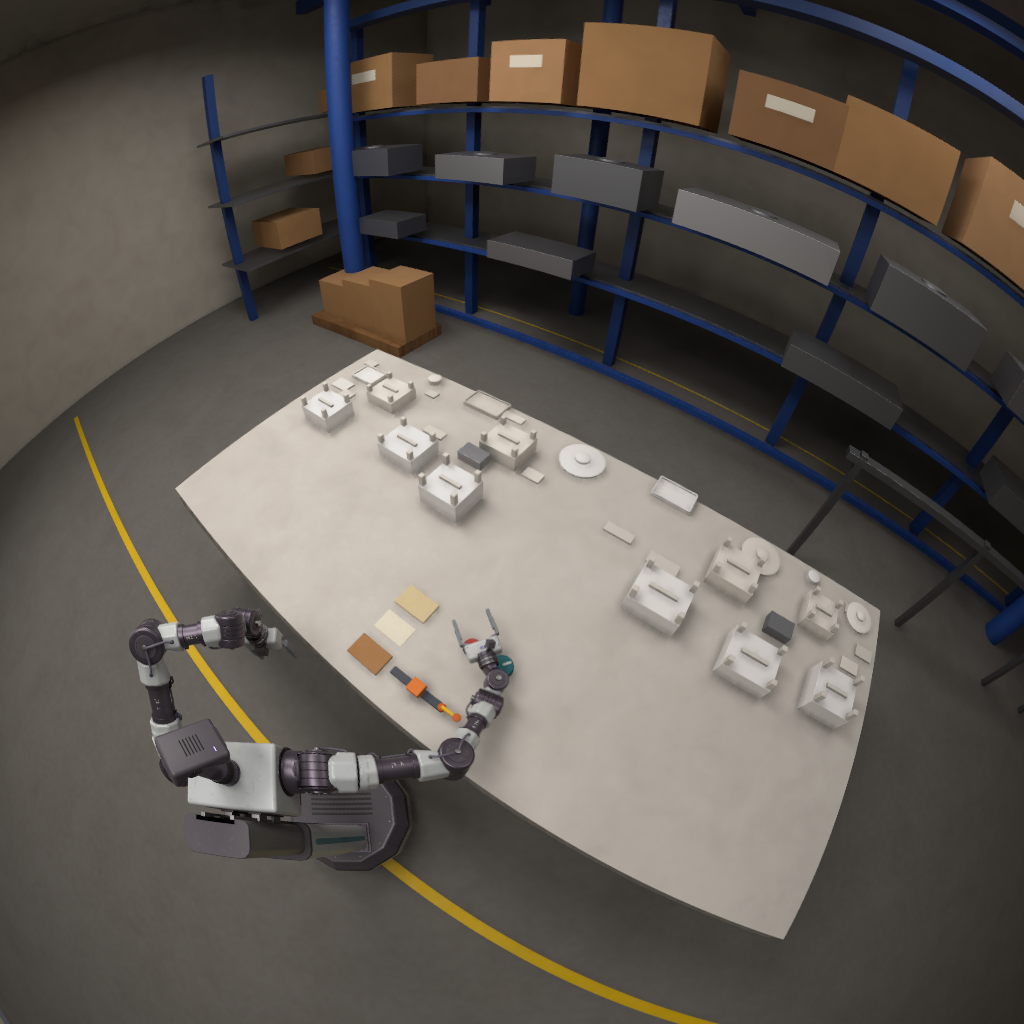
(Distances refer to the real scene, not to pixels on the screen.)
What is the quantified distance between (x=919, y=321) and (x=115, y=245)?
761.7 cm

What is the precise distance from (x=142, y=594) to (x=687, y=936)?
372.3 centimetres

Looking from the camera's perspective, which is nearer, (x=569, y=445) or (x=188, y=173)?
(x=569, y=445)

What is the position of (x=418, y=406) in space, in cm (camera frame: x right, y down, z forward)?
(-49.1, -55.4, 226.2)

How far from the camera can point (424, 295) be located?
3.771 metres

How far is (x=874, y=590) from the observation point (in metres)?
2.538

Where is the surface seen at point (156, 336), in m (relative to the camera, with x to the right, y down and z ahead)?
(-4.796, -2.368, 4.337)

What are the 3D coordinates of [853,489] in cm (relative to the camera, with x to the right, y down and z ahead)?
(309.1, -20.4, 320.8)

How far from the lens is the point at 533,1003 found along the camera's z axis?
1.092m

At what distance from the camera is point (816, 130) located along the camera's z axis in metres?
1.484

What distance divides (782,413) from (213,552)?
4.472 metres

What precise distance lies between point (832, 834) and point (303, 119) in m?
7.391

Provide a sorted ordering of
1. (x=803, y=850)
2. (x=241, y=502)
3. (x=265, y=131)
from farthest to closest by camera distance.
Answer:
(x=265, y=131)
(x=241, y=502)
(x=803, y=850)

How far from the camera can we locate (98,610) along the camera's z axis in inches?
82.94

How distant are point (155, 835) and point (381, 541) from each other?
211.0 centimetres

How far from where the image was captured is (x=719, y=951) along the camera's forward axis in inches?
47.46

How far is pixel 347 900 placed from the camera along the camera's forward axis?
1.372m

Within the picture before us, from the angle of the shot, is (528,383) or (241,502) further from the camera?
(528,383)

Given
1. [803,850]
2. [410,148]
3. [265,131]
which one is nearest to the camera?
[803,850]

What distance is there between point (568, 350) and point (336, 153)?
311.6cm

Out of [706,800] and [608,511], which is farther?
[608,511]

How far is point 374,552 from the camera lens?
5.507 ft

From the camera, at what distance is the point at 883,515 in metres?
2.922
